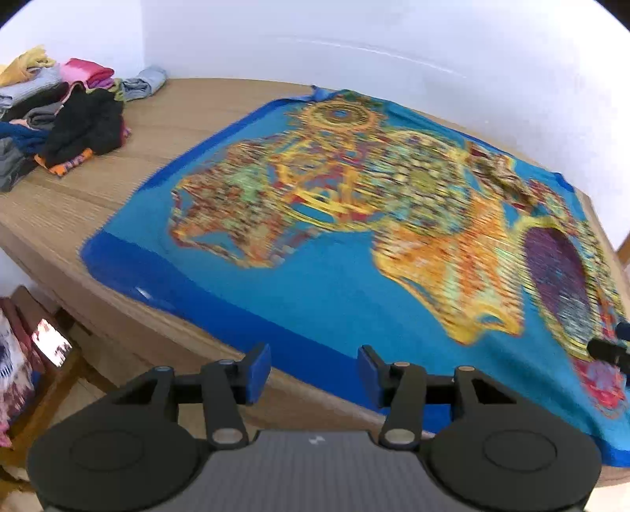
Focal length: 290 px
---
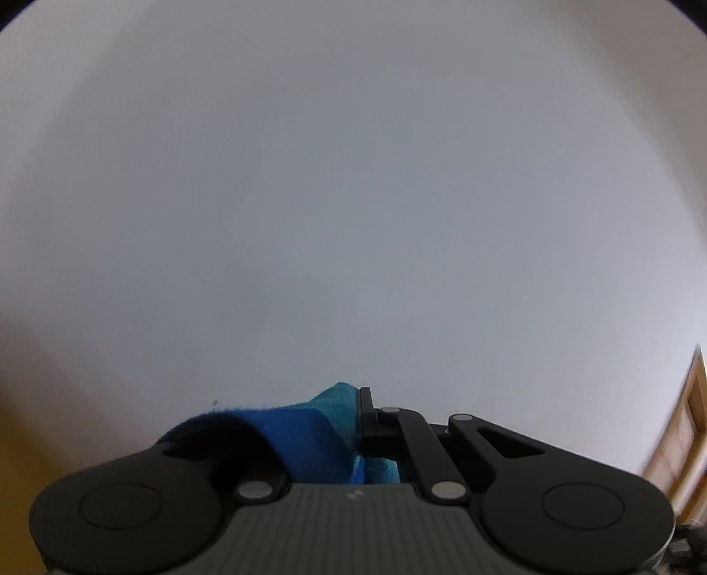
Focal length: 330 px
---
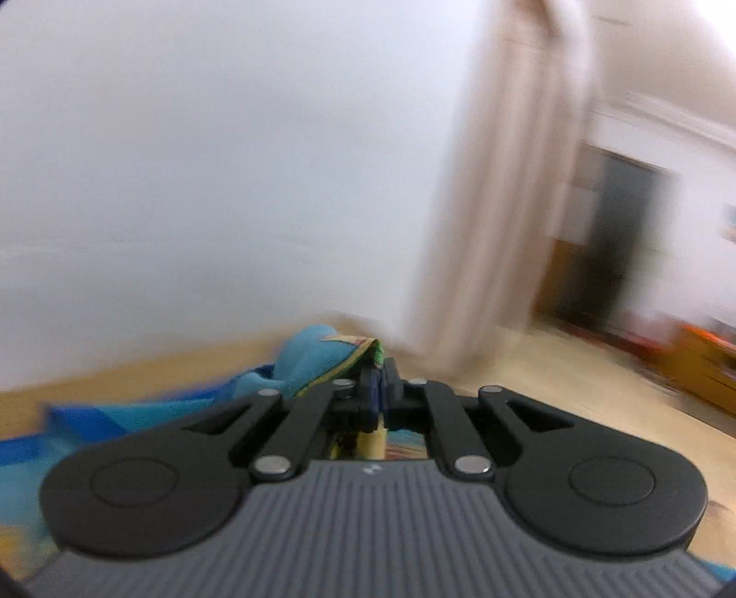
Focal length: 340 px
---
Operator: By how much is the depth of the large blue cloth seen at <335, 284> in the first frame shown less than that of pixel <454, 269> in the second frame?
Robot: 0.169 meters
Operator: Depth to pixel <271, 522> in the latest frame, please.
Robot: ~0.045 meters
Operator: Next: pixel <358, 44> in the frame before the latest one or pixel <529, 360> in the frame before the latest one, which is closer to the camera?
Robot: Pixel <358, 44> in the frame before the latest one
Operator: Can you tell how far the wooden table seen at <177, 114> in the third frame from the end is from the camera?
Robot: ~0.575 meters
